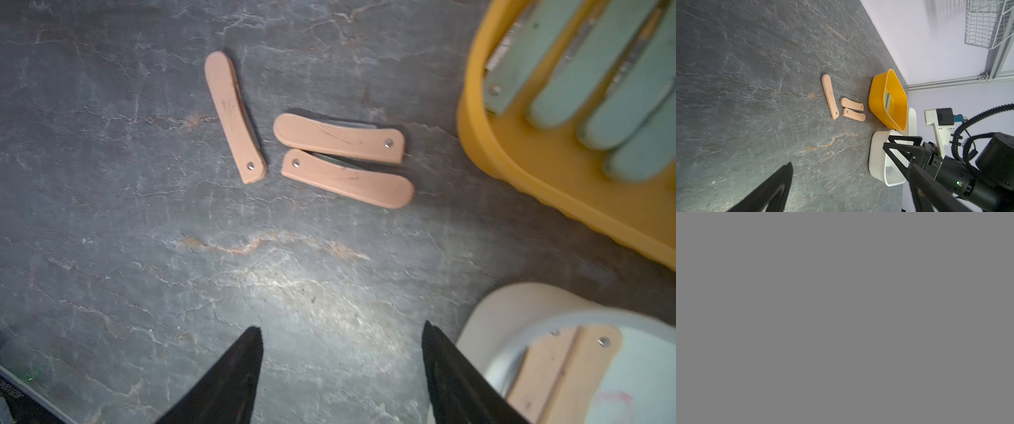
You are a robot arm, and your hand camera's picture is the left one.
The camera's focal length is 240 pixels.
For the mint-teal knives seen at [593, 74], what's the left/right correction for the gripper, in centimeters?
14.7 to the right
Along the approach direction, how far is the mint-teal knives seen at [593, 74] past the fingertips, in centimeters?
9.4
